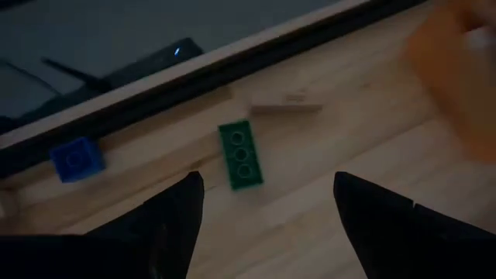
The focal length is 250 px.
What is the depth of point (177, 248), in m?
0.075
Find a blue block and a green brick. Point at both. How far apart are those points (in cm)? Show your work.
Blue block: pixel (76, 157), depth ≈ 22.6 cm
Green brick: pixel (236, 136), depth ≈ 24.4 cm
Gap across the image ≈ 14.7 cm
Depth gap = 24.4 − 22.6 = 1.8 cm
Straight-line distance = √(gap across the image² + depth gap²) = √(14.7² + 1.8²) = 14.8 cm
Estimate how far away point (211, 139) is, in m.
0.262
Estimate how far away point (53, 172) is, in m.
0.242
